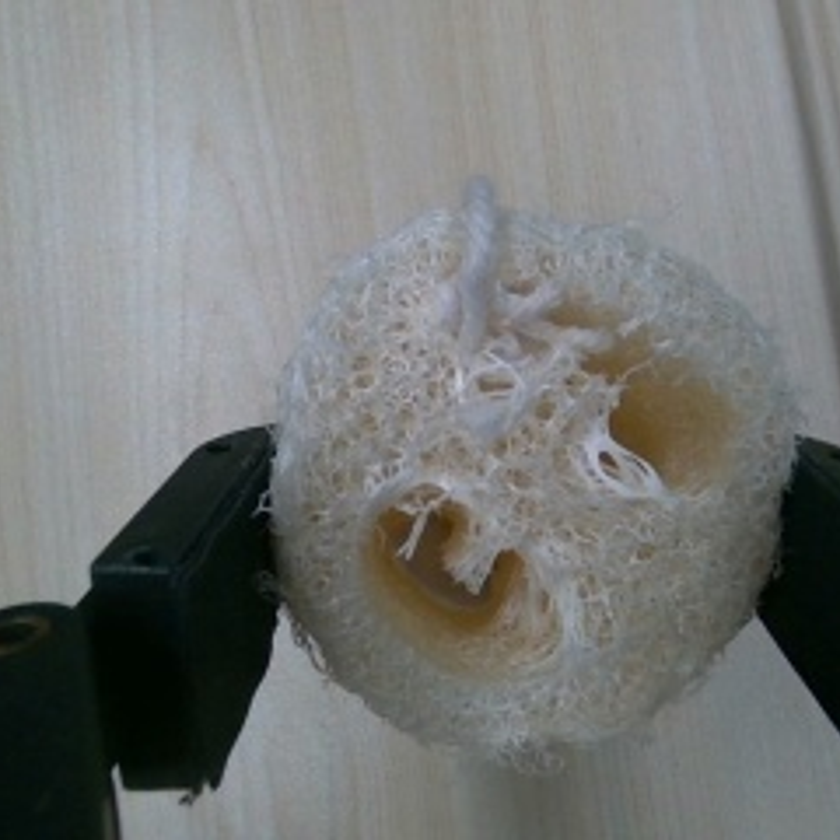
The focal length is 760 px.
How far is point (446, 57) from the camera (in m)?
0.180
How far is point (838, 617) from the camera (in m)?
0.073
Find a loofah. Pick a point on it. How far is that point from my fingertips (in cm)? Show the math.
Where the fingertips would meet: at (503, 464), depth ≈ 11.2 cm
Loofah: at (533, 446), depth ≈ 6.7 cm
Forward = object depth - fingertip depth = 6.7 - 11.2 = -4.5 cm
Right of the fingertips ≈ -0.1 cm
Down from the fingertips ≈ -0.4 cm
Total distance = √(forward² + right² + down²) = √((-4.5)² + (-0.1)² + (-0.4)²) = 4.5 cm
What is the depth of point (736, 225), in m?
0.175
